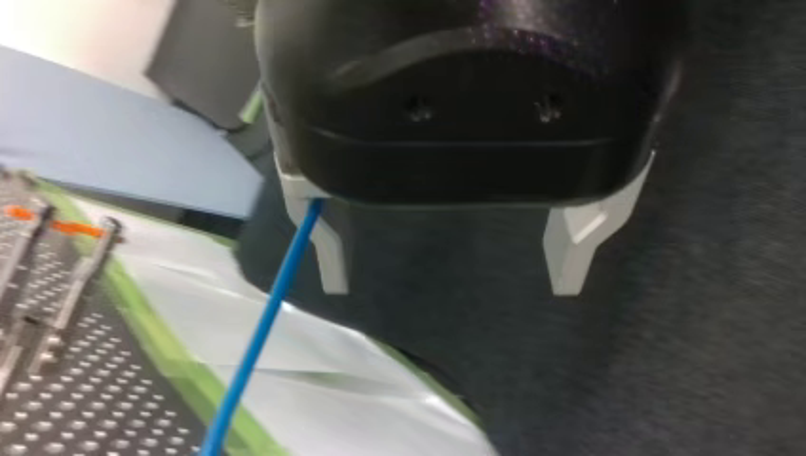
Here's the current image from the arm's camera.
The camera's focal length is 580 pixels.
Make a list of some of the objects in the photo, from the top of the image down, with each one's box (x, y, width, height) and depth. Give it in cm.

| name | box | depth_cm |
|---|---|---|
| gray panel | [146, 0, 113, 129] | 139.6 |
| white paper sheet | [74, 200, 420, 256] | 61.8 |
| metal rod | [0, 201, 53, 122] | 19.2 |
| metal rod | [29, 218, 93, 156] | 21.4 |

